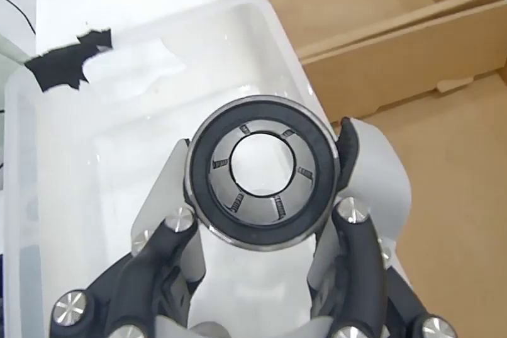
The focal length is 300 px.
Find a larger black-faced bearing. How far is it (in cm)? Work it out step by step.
Position in the image: (252, 216)
Endpoints: (249, 248), (274, 96)
Size in pixels = √((274 − 249)² + (248 − 96)²) = 154 px
Physical size ≈ 4.9 cm
Distance from the camera = focal length × physical size / size in pixels = 300 × 4.9 / 154 = 9.5 cm
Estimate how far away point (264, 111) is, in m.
0.100
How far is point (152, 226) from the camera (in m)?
0.089
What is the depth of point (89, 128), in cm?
28.6
